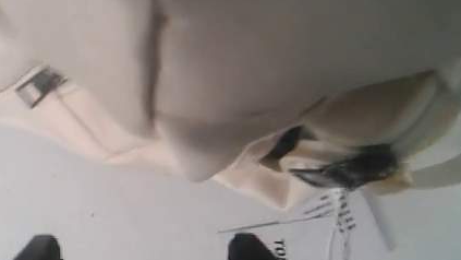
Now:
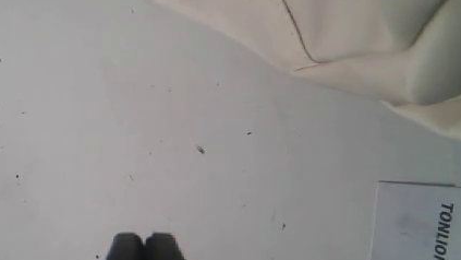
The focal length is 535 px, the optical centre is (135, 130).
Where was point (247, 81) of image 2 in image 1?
[80, 169]
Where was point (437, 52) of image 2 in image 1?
[182, 142]
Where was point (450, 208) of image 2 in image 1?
[282, 242]
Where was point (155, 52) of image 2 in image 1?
out of view
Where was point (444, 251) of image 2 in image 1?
out of view
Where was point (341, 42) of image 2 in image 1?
[123, 136]
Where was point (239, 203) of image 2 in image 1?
out of view
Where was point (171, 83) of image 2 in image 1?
[9, 187]
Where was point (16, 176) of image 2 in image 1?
out of view
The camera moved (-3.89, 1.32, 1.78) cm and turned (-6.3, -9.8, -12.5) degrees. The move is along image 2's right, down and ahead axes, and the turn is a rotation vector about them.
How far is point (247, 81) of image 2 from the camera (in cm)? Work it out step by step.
Match in image 1: (80, 169)
Lens distortion: small
With the camera's turn undone = (80, 169) rotated by (6.3, 9.8, 12.5) degrees = (170, 108)
Shift in x = 170 - 247 = -77 px
Pixels from centre = 170 - 135 = 35 px
Depth = (focal length * move right - pixels from centre * move ahead) / shift = (535 * (-3.89) - 35 * 1.78) / (-77) = (-2081.15 - 62.3) / (-77) = -2143.45 / (-77) = 27.8 cm
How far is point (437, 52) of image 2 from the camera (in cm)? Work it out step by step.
Match in image 1: (182, 142)
Lens distortion: small
With the camera's turn undone = (182, 142) rotated by (6.3, 9.8, 12.5) degrees = (279, 103)
Shift in x = 279 - 437 = -158 px
Pixels from centre = 279 - 135 = 144 px
Depth = (focal length * move right - pixels from centre * move ahead) / shift = (535 * (-3.89) - 144 * 1.78) / (-158) = (-2081.15 - 256.32) / (-158) = -2337.47 / (-158) = 14.8 cm
